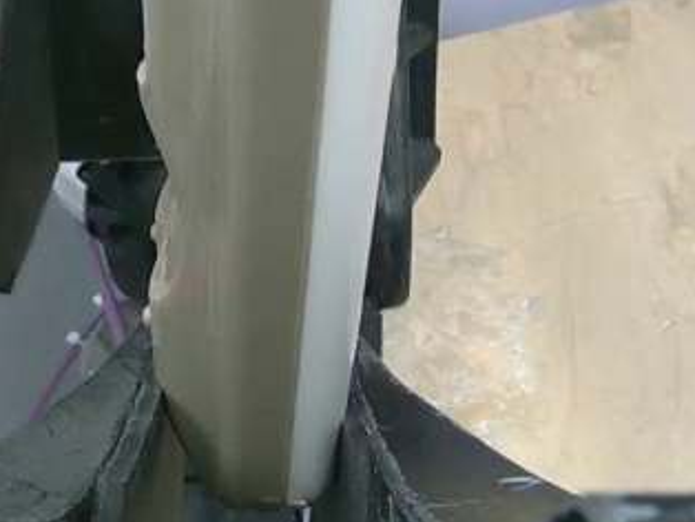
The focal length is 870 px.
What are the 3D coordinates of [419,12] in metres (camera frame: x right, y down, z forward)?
(0.014, -0.048, 0.167)

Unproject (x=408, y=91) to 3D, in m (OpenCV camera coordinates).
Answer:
(0.011, -0.031, 0.162)

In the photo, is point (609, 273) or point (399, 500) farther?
point (609, 273)

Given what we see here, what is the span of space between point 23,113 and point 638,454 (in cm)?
34.8

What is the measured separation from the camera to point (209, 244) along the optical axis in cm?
8.2

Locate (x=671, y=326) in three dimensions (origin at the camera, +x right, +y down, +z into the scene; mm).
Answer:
(155, 31, 437)

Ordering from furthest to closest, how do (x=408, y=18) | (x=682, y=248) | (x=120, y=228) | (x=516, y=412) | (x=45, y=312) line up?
(x=45, y=312) > (x=682, y=248) > (x=516, y=412) > (x=120, y=228) > (x=408, y=18)

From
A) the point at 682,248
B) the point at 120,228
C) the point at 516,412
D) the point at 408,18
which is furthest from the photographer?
the point at 682,248

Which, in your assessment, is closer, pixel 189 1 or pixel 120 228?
pixel 189 1

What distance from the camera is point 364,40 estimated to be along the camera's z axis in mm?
72

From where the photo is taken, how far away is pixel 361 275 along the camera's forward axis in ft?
0.294

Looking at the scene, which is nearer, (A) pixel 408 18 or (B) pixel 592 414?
(A) pixel 408 18

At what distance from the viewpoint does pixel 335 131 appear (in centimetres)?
7.5

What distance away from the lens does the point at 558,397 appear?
0.429 m

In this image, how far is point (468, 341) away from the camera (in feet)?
1.533

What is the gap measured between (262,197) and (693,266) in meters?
0.420

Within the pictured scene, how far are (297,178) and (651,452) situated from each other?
36.1cm

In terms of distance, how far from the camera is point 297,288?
0.277 ft

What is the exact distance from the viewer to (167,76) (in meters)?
0.078

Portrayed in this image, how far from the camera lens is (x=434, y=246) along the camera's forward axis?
20.45 inches

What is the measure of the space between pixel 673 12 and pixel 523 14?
0.111m

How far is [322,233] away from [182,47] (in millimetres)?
21

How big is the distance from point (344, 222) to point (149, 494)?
1.37 inches
